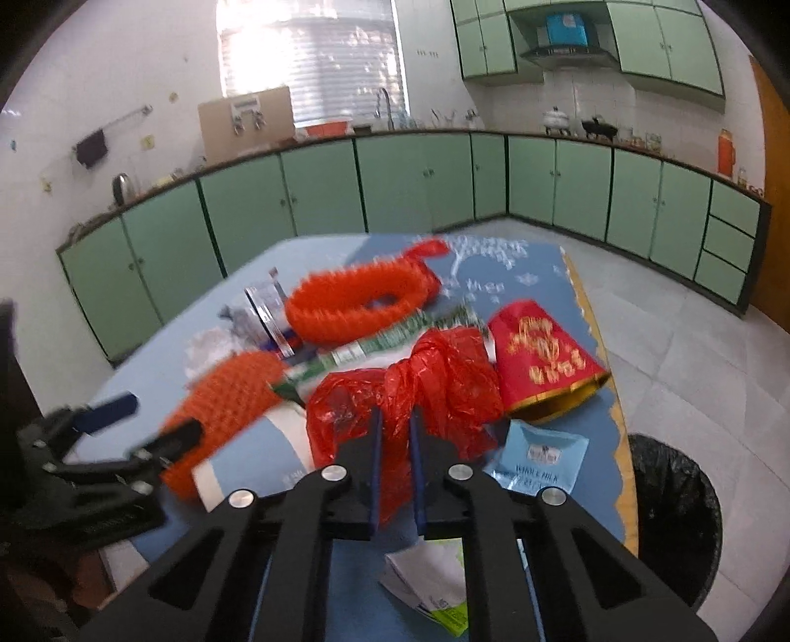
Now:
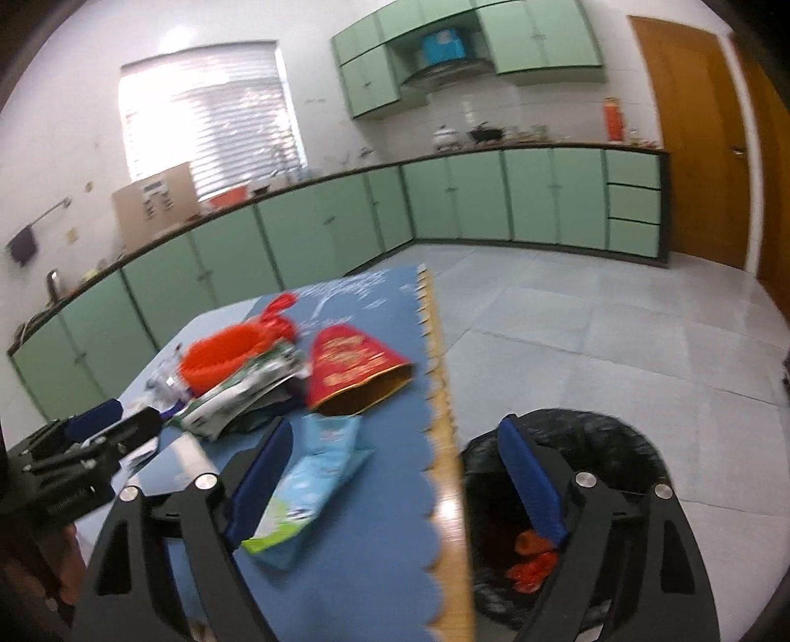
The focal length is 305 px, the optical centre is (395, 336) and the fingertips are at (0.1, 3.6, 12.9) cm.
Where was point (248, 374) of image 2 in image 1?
[415, 337]
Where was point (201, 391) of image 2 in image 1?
[318, 340]
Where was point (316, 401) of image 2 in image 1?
[517, 399]
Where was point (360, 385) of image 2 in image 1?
[568, 390]
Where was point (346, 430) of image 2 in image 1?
[567, 453]
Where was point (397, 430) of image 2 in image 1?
[592, 451]
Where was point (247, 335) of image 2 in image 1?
[398, 281]
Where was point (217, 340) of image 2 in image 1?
[352, 278]
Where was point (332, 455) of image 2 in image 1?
[540, 481]
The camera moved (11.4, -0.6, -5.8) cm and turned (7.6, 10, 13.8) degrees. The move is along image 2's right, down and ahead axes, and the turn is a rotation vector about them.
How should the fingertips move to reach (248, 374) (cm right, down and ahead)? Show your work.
Match in image 1: (415, 337)
Lens distortion: too large to triangulate
Depth ≈ 24.9 cm
Right of the camera ≈ -13.2 cm
Down from the camera ≈ 3.3 cm
Offset = (right, down, depth) − fingertips = (-13.2, 3.3, 24.9) − (0.1, 3.6, 12.9) = (-13.3, -0.3, 12.0) cm
Between the fingers? no
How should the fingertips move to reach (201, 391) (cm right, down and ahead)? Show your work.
Match in image 1: (318, 340)
Lens distortion: too large to triangulate
Depth ≈ 28.2 cm
Right of the camera ≈ -21.3 cm
Down from the camera ≈ 6.0 cm
Offset = (right, down, depth) − fingertips = (-21.3, 6.0, 28.2) − (0.1, 3.6, 12.9) = (-21.4, 2.4, 15.3) cm
Between the fingers? no
